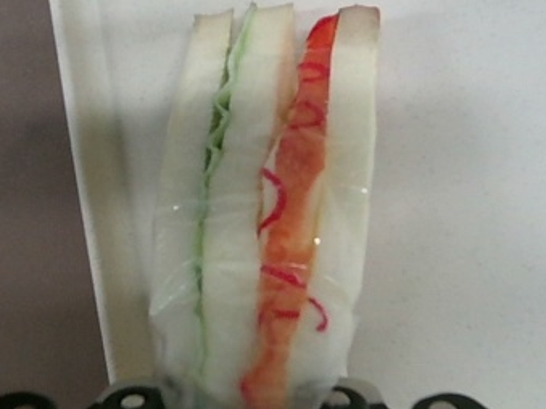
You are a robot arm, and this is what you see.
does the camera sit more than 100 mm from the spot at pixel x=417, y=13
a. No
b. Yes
b.

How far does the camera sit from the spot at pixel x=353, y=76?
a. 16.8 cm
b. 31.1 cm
a.

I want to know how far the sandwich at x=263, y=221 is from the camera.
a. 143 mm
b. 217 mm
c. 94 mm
a.

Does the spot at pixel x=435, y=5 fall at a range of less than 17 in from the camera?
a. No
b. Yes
b.

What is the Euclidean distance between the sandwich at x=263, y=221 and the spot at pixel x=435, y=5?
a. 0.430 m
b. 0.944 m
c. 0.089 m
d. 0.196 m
c.

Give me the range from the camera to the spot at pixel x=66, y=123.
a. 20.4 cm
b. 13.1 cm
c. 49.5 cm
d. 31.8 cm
a.

